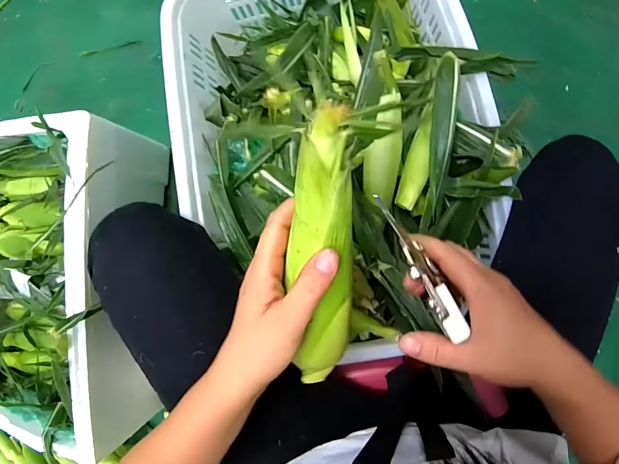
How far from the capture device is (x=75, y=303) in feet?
1.69

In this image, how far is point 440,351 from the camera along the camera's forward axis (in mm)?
257

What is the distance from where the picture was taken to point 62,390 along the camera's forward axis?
19.61 inches

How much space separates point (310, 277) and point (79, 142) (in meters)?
0.45

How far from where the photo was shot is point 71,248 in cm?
51.3

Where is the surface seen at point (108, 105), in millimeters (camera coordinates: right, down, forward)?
(-474, -305, 834)

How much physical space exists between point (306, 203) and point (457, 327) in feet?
0.44

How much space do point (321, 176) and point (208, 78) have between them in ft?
1.46

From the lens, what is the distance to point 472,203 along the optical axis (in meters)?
0.46

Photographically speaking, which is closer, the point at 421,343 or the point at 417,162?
the point at 421,343

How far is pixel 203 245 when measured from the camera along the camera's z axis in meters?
0.46

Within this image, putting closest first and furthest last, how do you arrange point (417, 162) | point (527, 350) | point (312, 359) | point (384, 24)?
1. point (527, 350)
2. point (312, 359)
3. point (417, 162)
4. point (384, 24)

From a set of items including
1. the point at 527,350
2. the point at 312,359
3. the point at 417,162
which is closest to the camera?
the point at 527,350

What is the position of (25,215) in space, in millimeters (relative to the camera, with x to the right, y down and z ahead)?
(-521, -28, 600)

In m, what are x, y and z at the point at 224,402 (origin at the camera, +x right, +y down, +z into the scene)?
(-0.061, 0.130, 0.278)

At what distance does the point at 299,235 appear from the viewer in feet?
0.92

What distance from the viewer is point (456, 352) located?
9.96 inches

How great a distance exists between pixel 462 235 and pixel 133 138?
1.741 feet

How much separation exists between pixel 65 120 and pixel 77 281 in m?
0.25

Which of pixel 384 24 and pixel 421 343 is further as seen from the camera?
pixel 384 24

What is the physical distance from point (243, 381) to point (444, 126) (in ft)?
1.14

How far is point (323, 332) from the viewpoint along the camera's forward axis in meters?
0.30
